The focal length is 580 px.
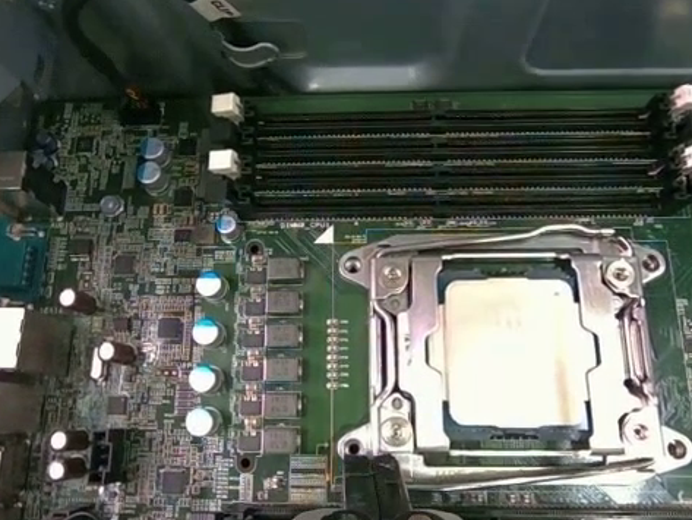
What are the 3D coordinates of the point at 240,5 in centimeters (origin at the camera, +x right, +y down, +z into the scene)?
(-3.1, -7.4, 16.6)

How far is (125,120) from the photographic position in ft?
0.667

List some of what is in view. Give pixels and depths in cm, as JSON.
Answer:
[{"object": "cpu", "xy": [515, 346], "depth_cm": 17.0}]

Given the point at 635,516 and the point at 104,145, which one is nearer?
the point at 635,516

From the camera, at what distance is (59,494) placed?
6.70 inches

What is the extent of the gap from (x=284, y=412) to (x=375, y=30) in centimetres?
11.8

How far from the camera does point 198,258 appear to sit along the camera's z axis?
0.189 m

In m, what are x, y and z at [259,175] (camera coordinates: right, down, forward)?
(-0.029, -0.028, 0.191)

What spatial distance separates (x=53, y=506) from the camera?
0.169 m

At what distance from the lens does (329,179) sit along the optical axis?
0.191 m

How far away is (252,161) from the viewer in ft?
0.613

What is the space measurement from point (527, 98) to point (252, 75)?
0.310ft

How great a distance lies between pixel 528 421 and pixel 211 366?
0.094m

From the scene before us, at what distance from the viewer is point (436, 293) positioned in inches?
7.00

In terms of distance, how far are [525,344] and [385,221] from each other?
5.8 cm

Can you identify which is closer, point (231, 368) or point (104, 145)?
point (231, 368)

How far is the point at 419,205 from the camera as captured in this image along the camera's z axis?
188 mm
